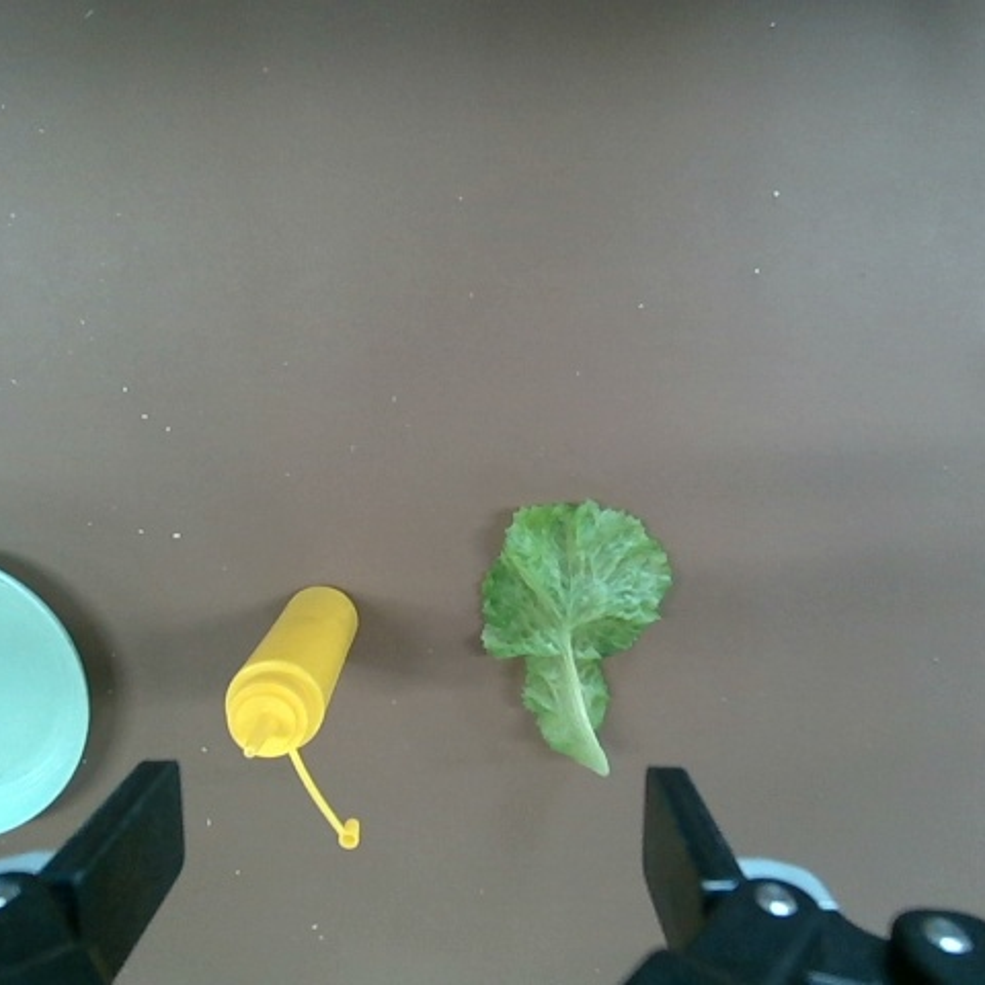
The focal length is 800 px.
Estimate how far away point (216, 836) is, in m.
0.544
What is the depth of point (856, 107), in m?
0.462
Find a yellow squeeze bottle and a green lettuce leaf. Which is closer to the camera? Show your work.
Yellow squeeze bottle: at (278, 696), depth ≈ 36.6 cm
Green lettuce leaf: at (579, 579), depth ≈ 49.5 cm
Compare the depths: 36.6 < 49.5
Closer: yellow squeeze bottle
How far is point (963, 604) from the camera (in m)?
0.518
